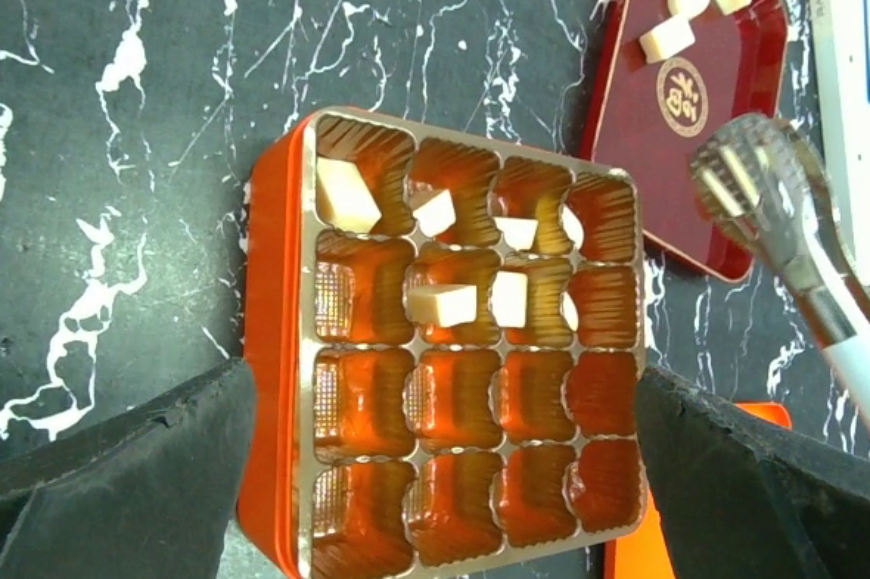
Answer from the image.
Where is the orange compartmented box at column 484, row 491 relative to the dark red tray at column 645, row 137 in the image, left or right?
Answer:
left
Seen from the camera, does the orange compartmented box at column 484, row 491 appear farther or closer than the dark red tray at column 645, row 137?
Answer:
closer
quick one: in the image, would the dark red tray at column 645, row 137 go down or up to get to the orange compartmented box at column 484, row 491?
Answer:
down
